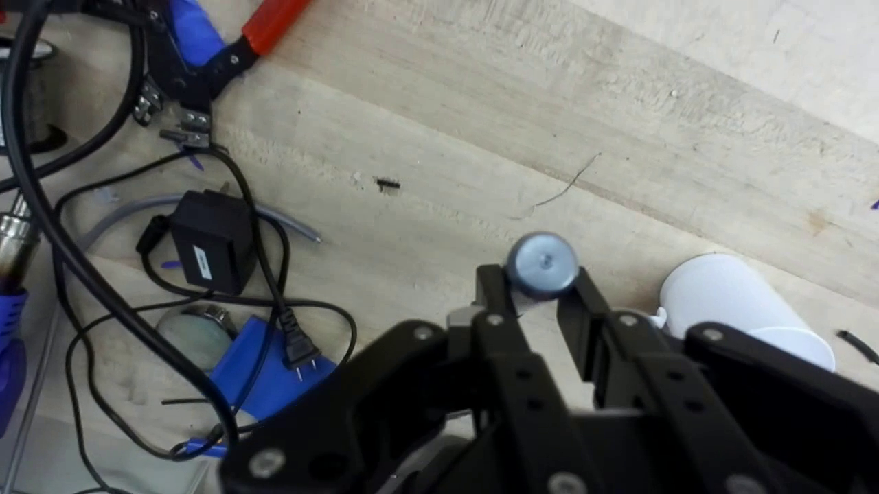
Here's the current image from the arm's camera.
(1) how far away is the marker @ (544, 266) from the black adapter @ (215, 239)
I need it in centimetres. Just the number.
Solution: 21.9
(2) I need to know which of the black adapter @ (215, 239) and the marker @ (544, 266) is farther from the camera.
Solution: black adapter
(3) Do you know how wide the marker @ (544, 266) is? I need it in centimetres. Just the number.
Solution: 2.2
